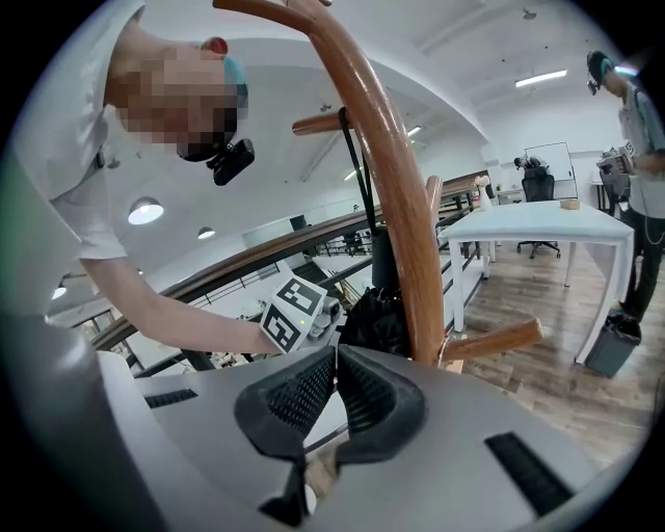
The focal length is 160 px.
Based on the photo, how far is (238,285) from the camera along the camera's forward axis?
19.346ft

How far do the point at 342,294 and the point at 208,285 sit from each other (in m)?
5.374

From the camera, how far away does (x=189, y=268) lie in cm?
465.8

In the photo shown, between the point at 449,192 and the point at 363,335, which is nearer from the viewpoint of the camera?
the point at 363,335

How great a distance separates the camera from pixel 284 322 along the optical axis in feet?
0.656

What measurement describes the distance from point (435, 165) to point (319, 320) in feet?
20.175

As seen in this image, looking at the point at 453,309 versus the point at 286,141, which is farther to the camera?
the point at 286,141

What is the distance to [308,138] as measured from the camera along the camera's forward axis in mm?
3459

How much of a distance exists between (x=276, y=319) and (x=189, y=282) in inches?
19.29

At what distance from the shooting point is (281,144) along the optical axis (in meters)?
3.359

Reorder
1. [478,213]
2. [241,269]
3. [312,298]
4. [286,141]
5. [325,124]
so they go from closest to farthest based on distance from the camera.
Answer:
[325,124]
[312,298]
[241,269]
[478,213]
[286,141]

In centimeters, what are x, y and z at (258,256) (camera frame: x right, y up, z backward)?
(-28.2, 3.7, -53.6)

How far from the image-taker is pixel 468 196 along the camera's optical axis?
1.440 m

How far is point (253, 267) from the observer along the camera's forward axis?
0.533 metres

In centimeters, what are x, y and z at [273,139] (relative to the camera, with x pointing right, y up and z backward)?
(-151.7, 309.3, -307.9)

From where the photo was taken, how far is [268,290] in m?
6.498

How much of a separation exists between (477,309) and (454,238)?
832mm

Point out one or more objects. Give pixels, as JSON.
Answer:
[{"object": "white counter", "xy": [541, 219]}]
